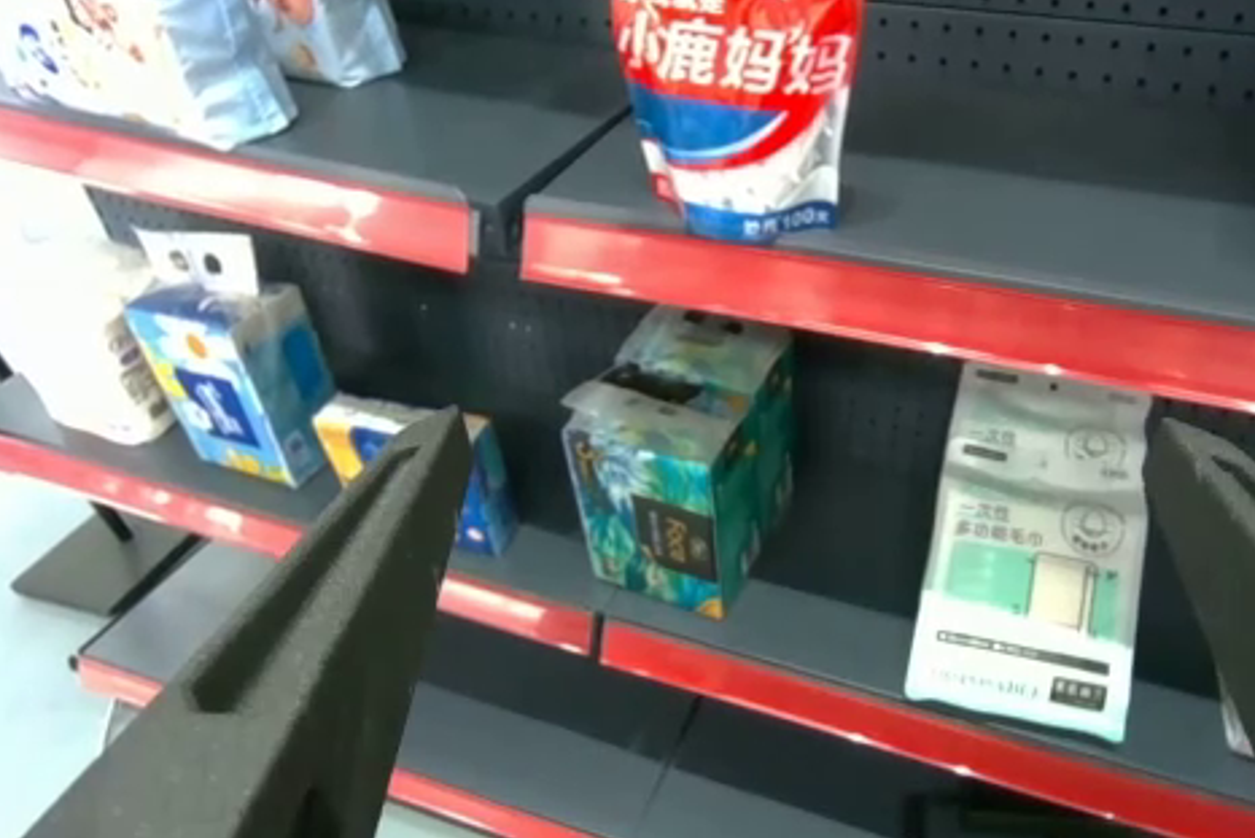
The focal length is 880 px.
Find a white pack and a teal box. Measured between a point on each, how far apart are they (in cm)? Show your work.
White pack: at (1027, 615), depth ≈ 69.8 cm
Teal box: at (230, 346), depth ≈ 76.6 cm
Offset across the image ≈ 71.1 cm
Depth offset = 76.6 − 69.8 = 6.8 cm
Distance = √(offset across the image² + depth offset²) = √(71.1² + 6.8²) = 71.4 cm
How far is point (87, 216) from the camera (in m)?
0.95
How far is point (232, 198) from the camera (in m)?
0.57
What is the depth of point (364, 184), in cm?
53.7
